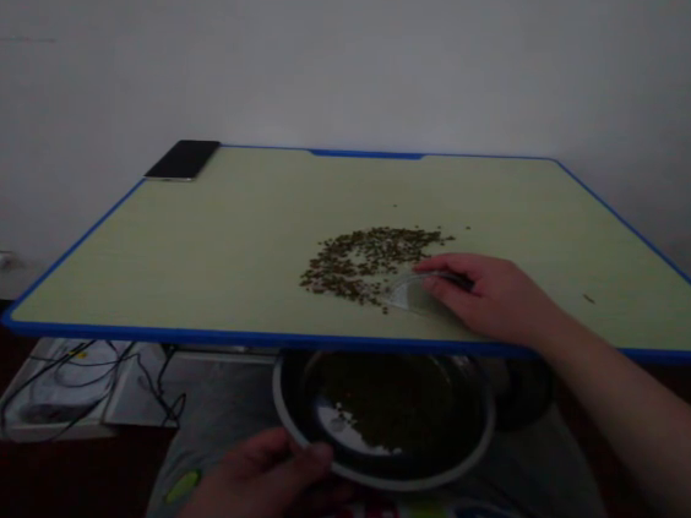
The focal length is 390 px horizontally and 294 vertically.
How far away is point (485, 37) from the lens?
1.793 ft

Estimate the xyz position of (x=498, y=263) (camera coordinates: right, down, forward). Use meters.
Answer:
(0.126, 0.004, 0.332)

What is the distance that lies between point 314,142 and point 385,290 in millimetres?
392

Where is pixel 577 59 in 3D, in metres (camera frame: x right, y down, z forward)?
(0.360, -0.408, 0.553)

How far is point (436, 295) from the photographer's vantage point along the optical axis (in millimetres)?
347

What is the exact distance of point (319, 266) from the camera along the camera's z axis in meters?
0.404

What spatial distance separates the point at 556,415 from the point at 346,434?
220 millimetres

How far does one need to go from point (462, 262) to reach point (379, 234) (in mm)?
128

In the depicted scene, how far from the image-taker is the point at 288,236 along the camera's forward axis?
1.434 ft

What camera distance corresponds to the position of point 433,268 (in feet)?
1.167

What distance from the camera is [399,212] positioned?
490mm

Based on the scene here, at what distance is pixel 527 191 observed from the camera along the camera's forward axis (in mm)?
548

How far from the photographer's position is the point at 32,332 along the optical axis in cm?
34.1

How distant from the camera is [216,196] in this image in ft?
1.608

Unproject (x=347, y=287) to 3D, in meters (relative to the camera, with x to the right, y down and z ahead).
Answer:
(0.001, 0.034, 0.381)
